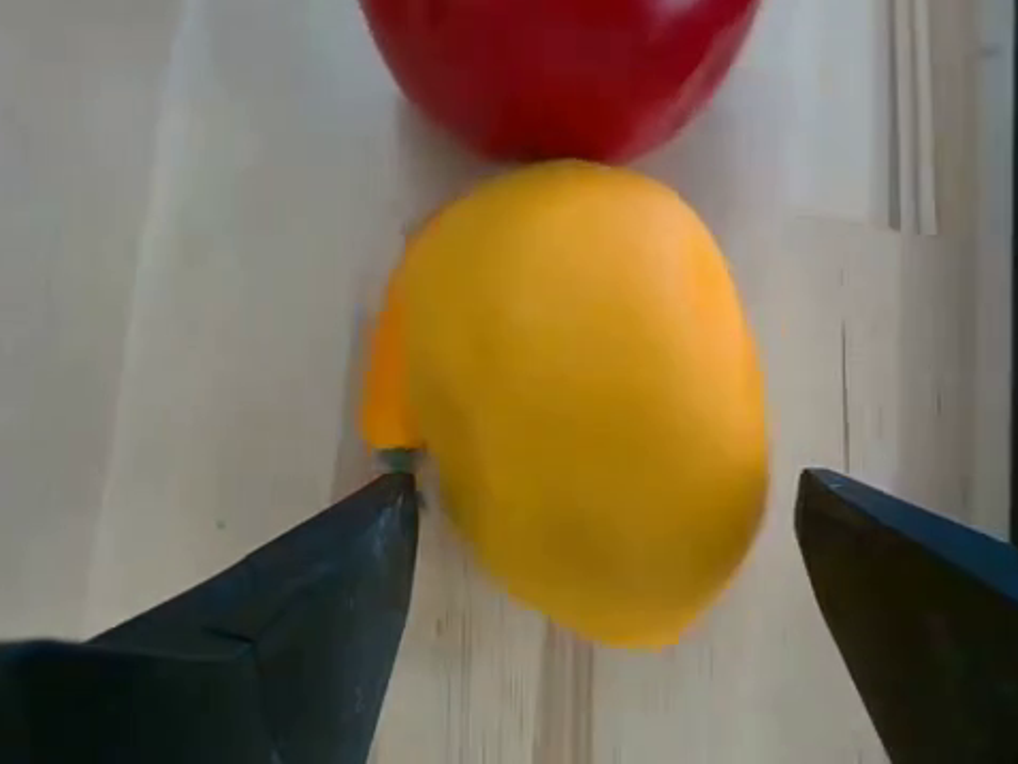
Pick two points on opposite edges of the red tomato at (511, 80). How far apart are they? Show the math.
Physical span: about 5.5 cm
Edges: (395, 80), (722, 80)
Apparent span = 722 - 395 = 327 px
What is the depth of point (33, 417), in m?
0.135
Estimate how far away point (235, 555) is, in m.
0.135
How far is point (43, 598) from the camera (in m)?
0.131
